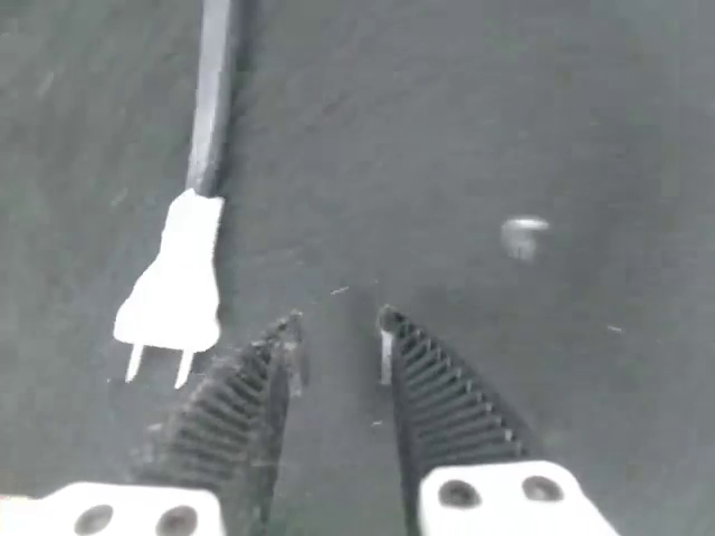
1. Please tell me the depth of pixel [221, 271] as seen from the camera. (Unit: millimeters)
roughly 136 mm
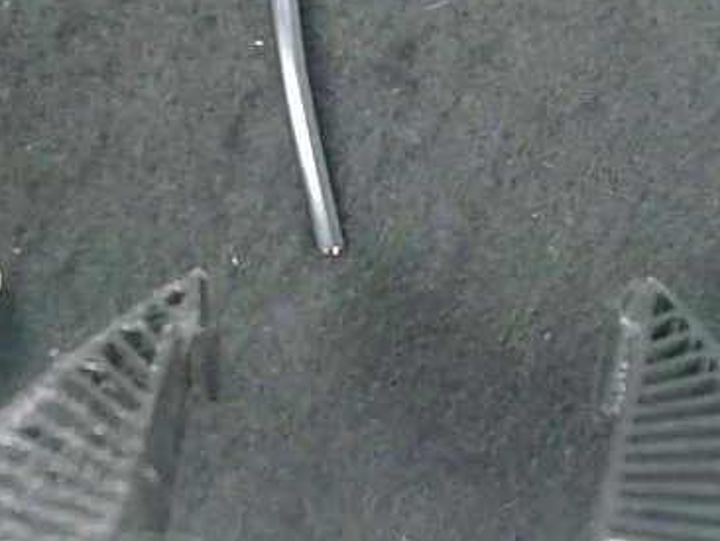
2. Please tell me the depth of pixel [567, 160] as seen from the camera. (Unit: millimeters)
roughly 155 mm
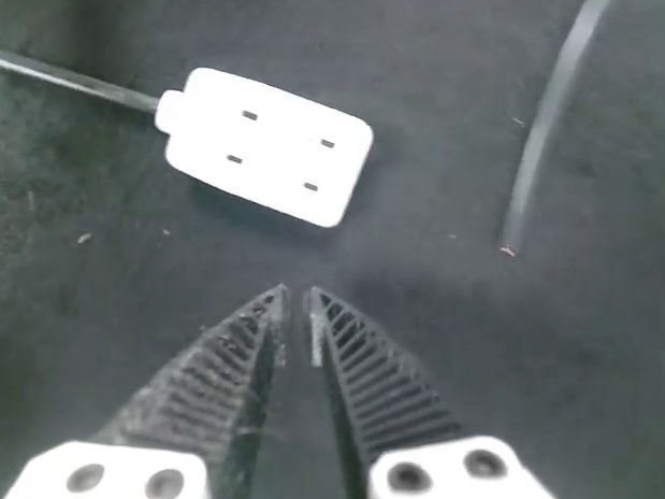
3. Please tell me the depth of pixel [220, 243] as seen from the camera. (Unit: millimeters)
roughly 151 mm
